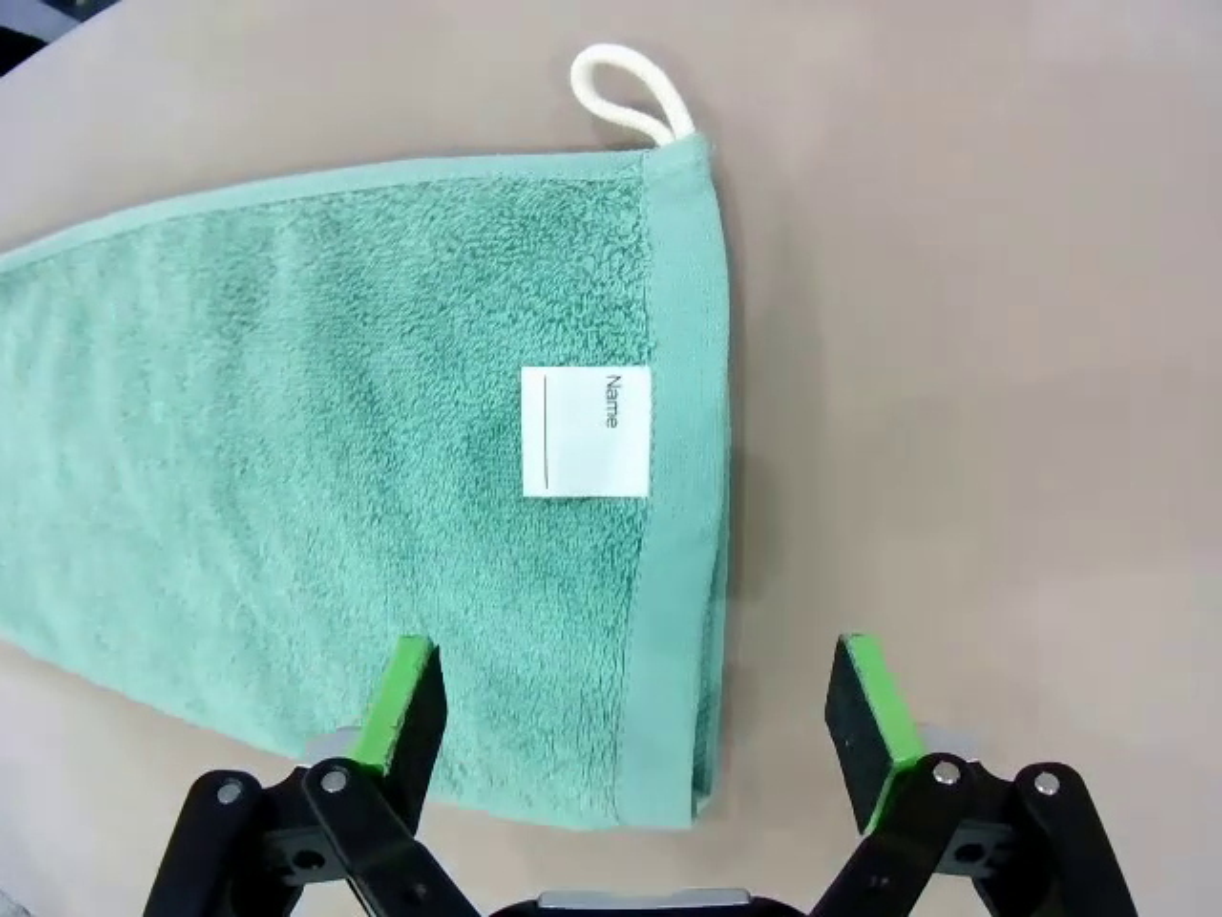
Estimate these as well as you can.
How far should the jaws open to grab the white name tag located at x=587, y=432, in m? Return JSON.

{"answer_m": 0.033}

